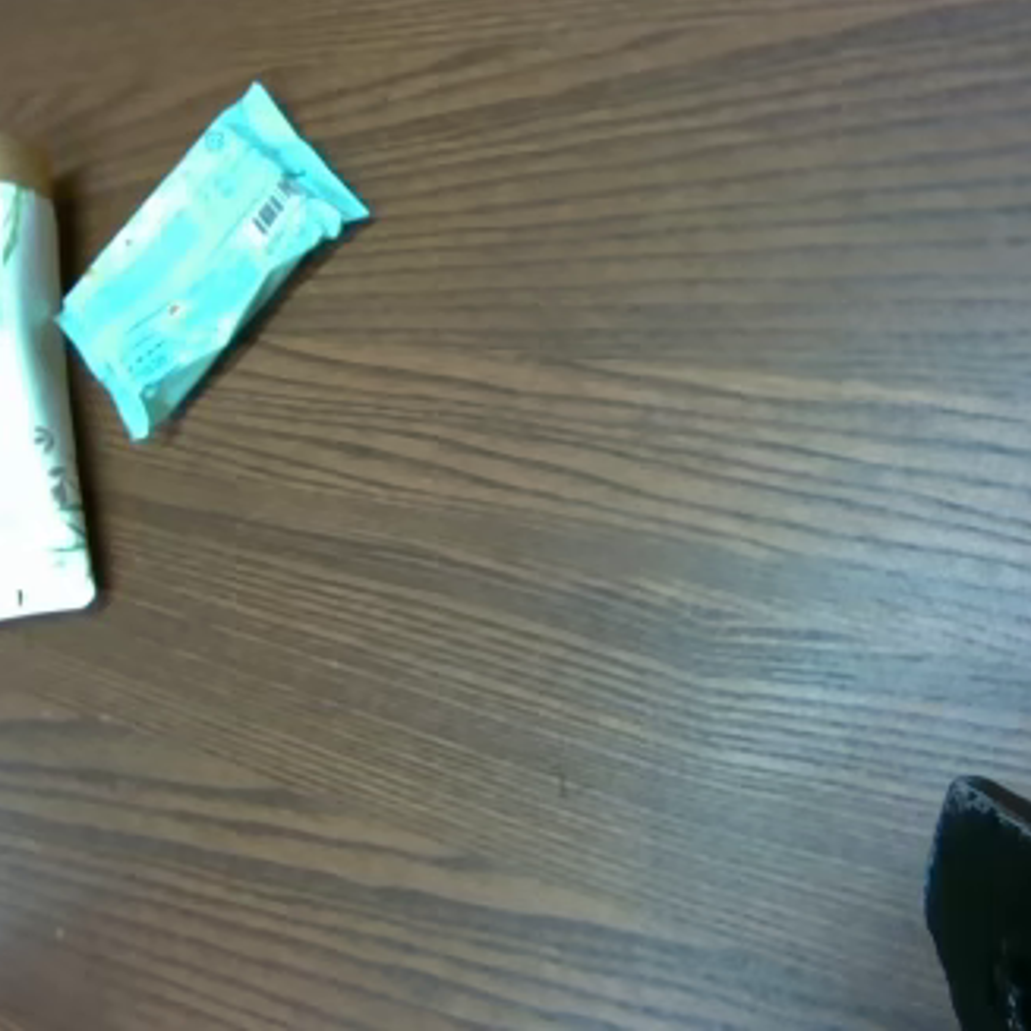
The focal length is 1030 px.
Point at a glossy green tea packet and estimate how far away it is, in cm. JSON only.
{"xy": [253, 200], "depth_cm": 40.1}
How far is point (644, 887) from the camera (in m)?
0.294
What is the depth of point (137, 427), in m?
0.405
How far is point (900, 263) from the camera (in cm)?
29.7
